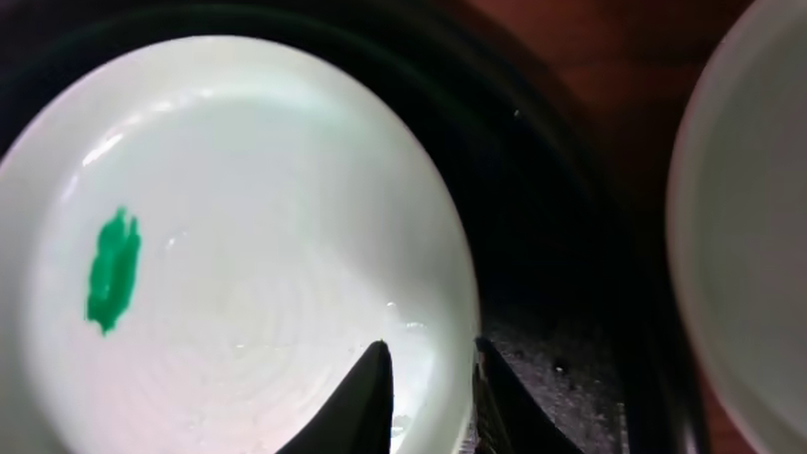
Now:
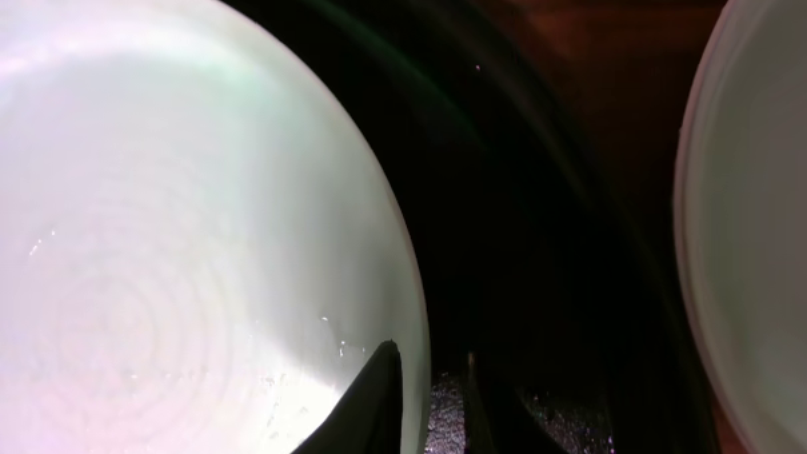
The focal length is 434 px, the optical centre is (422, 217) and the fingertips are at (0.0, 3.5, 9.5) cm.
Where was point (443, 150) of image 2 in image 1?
[488, 174]
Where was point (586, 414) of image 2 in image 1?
[600, 386]
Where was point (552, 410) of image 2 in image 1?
[573, 382]
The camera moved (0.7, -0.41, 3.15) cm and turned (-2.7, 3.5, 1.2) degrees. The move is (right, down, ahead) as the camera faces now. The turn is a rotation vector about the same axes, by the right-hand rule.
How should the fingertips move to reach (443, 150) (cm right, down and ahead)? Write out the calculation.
Same point in image 1: (488, 174)
Lens distortion: small
Corrected for the turn = (488, 174) rotated by (2.7, -3.5, -1.2) degrees = (460, 153)
Shift in x = 460 - 443 = 17 px
Pixels from centre = 460 - 422 = 38 px
Depth = (focal length * move right - pixels from centre * move ahead) / shift = (434 * 0.7 - 38 * 3.15) / 17 = (303.8 - 119.7) / 17 = 184.1 / 17 = 10.8 cm
Right of the camera = (x - centre x) * depth / focal length = (443 - 422) * 10.8 / 434 = 0.5 cm
Down from the camera = (y - centre y) * depth / focal length = (150 - 217) * 10.8 / 434 = -1.7 cm
From the fingertips = (right, down, depth) - fingertips = (0.5, -1.7, 10.8) - (0.0, 3.5, 9.5) = (0.5, -5.2, 1.3) cm
Between the fingers? no
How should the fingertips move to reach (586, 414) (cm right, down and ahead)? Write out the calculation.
Same point in image 1: (600, 386)
Lens distortion: small
Corrected for the turn = (600, 386) rotated by (2.7, -3.5, -1.2) degrees = (570, 356)
Shift in y = 356 - 414 = -58 px
Pixels from centre = 356 - 217 = 139 px
Depth = (focal length * move down - pixels from centre * move ahead) / shift = (434 * (-0.41) - 139 * 3.15) / (-58) = (-177.94 - 437.85) / (-58) = -615.79 / (-58) = 10.6 cm
Right of the camera = (x - centre x) * depth / focal length = (586 - 422) * 10.6 / 434 = 4.0 cm
Down from the camera = (y - centre y) * depth / focal length = (414 - 217) * 10.6 / 434 = 4.8 cm
From the fingertips = (right, down, depth) - fingertips = (4.0, 4.8, 10.6) - (0.0, 3.5, 9.5) = (4.0, 1.3, 1.1) cm
Between the fingers? maybe
